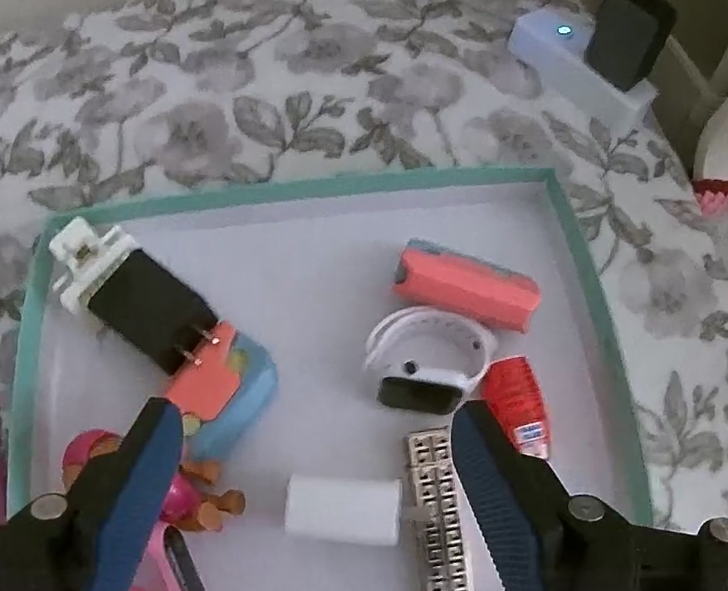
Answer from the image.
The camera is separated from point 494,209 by 29.2 centimetres.
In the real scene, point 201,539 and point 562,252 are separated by 23.9 centimetres, point to point.
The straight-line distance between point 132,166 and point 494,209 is 23.0 centimetres.
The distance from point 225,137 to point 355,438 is 20.6 centimetres.
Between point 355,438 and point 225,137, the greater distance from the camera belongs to point 225,137.
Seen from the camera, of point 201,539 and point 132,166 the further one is point 132,166.
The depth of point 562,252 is 27.3 centimetres.
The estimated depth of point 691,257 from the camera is 28.6 centimetres.
